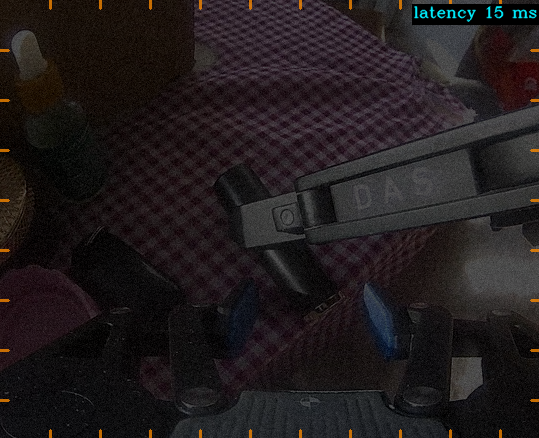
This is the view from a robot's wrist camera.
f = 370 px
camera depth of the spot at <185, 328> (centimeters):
9.0
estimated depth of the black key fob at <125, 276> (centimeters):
15.1
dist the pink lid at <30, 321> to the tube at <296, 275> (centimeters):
12.3
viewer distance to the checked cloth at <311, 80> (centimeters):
22.8
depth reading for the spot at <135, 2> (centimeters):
16.0
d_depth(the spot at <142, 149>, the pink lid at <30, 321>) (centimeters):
5.7
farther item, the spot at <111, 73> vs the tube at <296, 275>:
spot at <111, 73>
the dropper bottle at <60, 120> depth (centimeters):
13.9
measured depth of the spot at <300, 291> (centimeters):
14.5
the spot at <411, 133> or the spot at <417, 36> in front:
spot at <411, 133>
